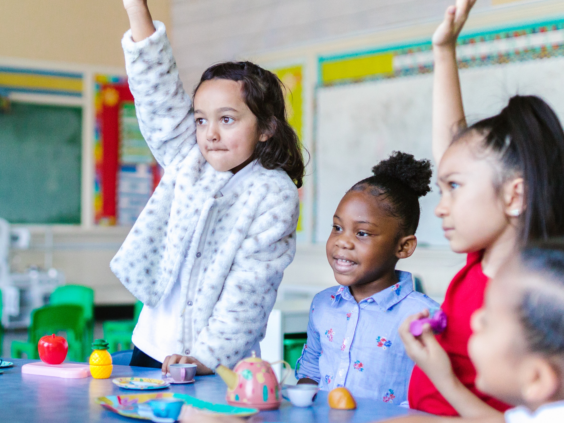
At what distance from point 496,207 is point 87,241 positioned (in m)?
6.37

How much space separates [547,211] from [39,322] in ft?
8.94

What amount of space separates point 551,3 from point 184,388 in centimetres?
376

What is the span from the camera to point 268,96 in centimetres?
173

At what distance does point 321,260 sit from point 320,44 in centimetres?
161

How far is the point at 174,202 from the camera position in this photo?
1.71 metres

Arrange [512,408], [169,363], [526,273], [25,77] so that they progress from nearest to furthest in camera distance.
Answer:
1. [526,273]
2. [512,408]
3. [169,363]
4. [25,77]

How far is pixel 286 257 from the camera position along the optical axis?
1.69 metres

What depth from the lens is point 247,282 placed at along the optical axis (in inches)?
62.7

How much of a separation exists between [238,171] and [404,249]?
460 mm

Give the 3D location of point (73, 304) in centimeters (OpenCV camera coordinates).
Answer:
(-95, 42, 362)

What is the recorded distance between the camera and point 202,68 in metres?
6.95

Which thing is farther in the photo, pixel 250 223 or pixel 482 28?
pixel 482 28

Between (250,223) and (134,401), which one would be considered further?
(250,223)

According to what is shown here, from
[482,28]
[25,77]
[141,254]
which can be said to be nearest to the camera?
[141,254]

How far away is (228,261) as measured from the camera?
1.61m

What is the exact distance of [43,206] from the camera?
702cm

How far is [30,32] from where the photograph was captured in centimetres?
692

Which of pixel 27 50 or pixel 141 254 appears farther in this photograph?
pixel 27 50

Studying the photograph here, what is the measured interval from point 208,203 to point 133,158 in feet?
19.3

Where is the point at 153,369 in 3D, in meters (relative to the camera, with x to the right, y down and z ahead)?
(-0.26, 0.32, 1.59)

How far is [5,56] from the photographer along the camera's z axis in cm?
682

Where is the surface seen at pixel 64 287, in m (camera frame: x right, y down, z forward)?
(-1.17, 0.41, 4.31)
